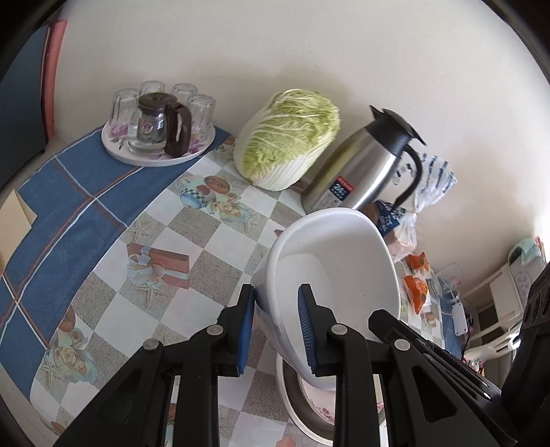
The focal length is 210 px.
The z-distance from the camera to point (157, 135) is 0.323 metres.
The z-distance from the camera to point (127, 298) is 0.207 metres.
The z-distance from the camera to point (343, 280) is 0.171 metres.
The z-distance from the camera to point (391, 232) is 0.390 metres.
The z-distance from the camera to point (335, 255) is 0.167 metres.
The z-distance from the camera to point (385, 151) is 0.314 metres.
